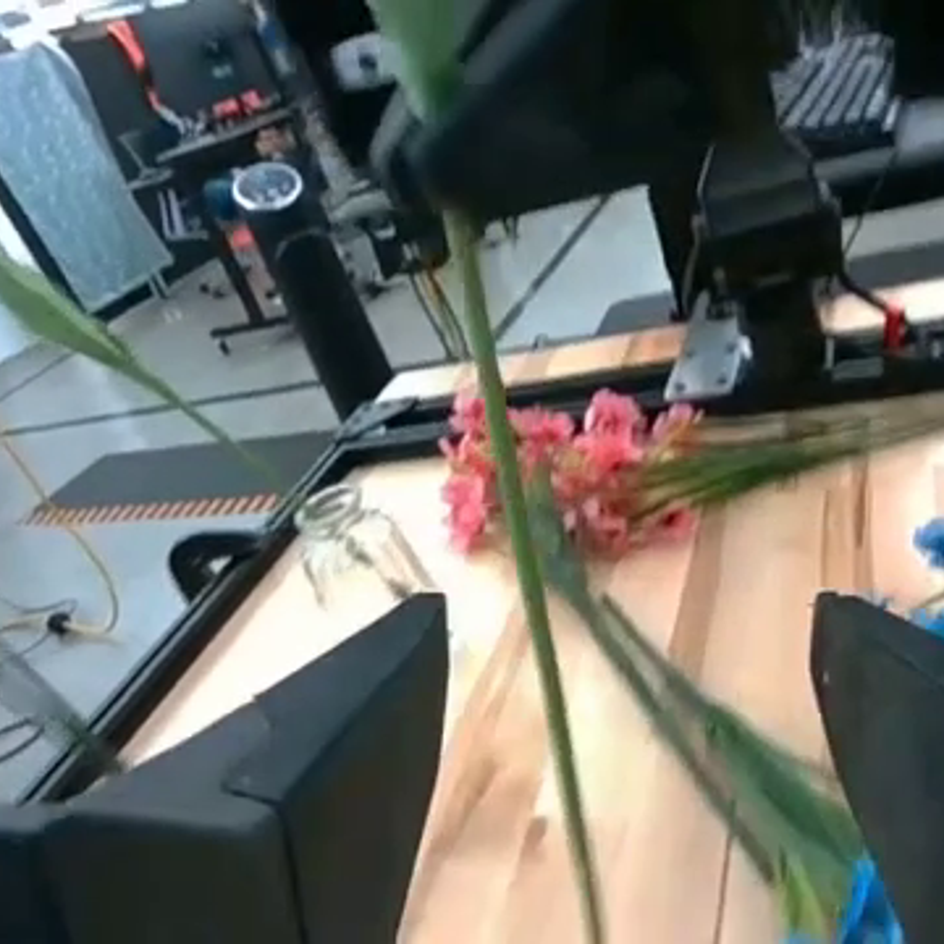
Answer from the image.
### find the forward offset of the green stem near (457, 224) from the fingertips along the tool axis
47 mm along the approach axis.

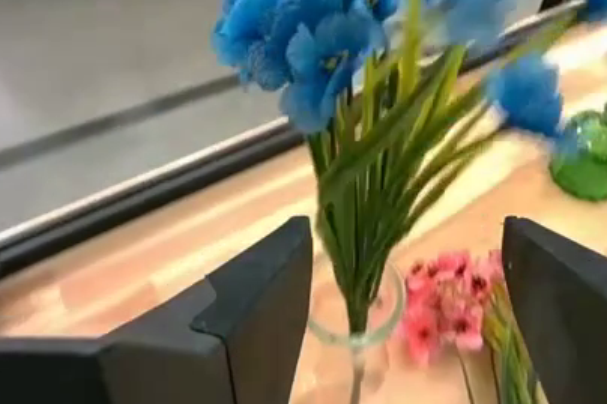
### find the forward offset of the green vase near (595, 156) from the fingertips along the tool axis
277 mm along the approach axis.

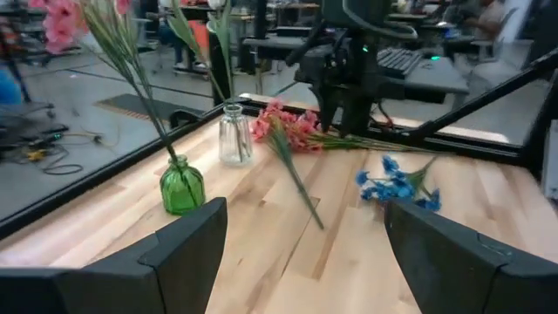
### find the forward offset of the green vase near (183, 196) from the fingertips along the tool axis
274 mm along the approach axis.

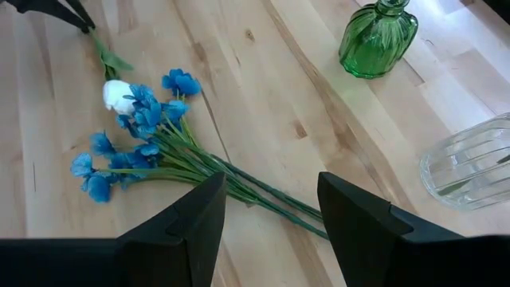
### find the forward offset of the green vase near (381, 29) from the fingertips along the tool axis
168 mm along the approach axis.

